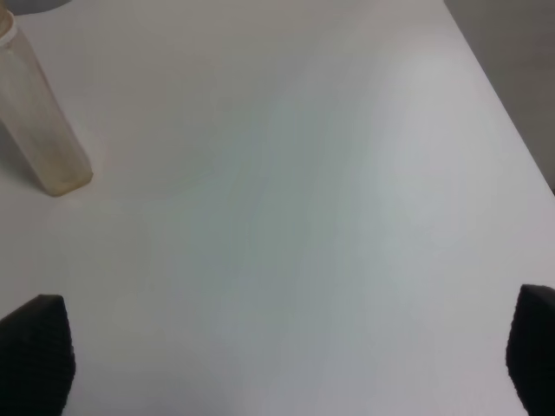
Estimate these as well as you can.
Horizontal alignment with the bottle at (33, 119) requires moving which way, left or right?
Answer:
For the bottle at (33, 119), it's left.
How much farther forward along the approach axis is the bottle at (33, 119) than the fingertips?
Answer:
Around 34 cm forward.
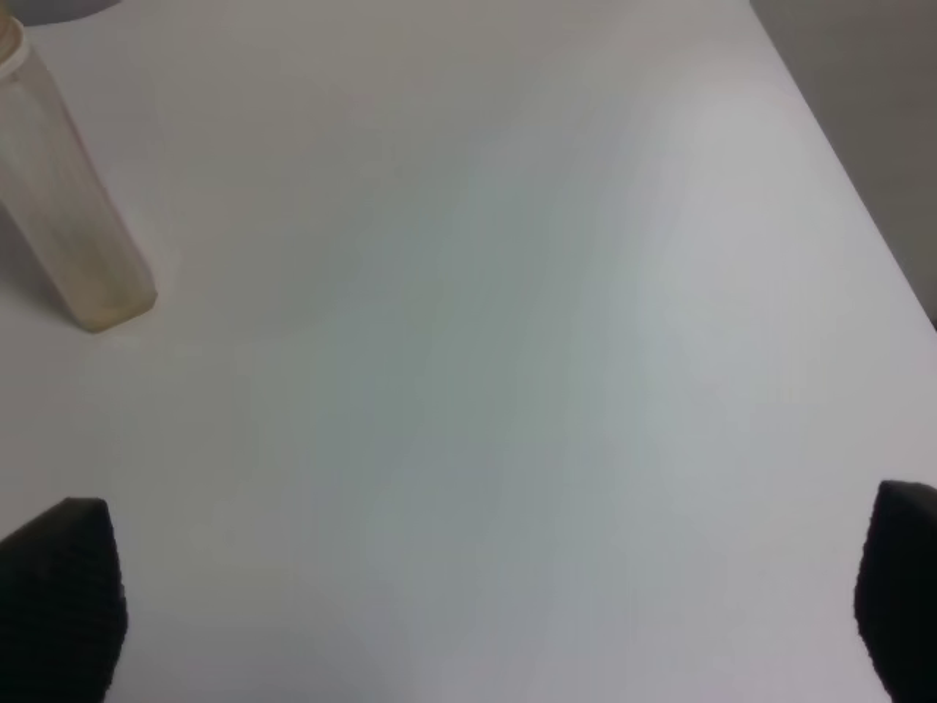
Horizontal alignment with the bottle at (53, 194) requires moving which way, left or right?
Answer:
For the bottle at (53, 194), it's left.
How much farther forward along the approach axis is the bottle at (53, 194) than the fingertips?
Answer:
Around 34 cm forward.
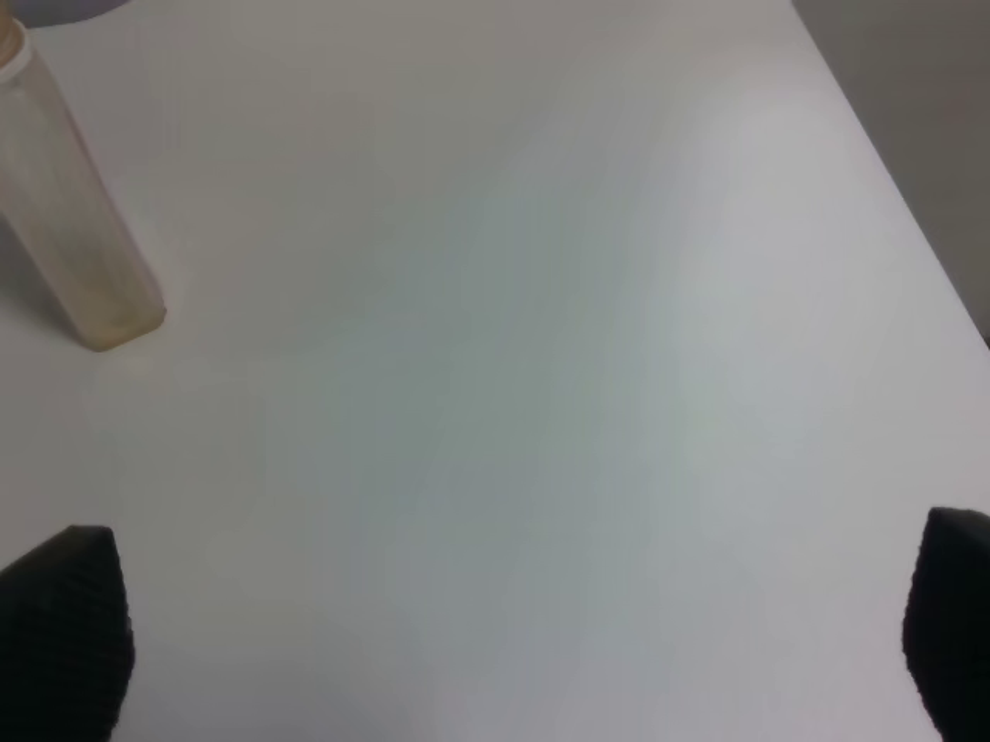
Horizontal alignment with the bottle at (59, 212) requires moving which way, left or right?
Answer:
For the bottle at (59, 212), it's left.
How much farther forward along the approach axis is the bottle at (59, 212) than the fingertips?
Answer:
Around 34 cm forward.
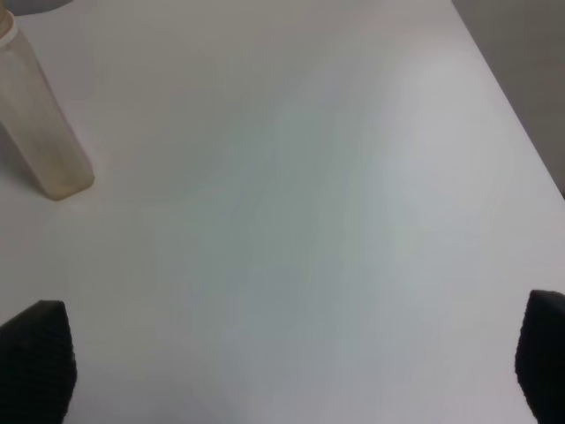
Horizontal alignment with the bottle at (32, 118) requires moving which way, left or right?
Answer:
For the bottle at (32, 118), it's left.
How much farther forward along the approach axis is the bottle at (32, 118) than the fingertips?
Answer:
Around 34 cm forward.
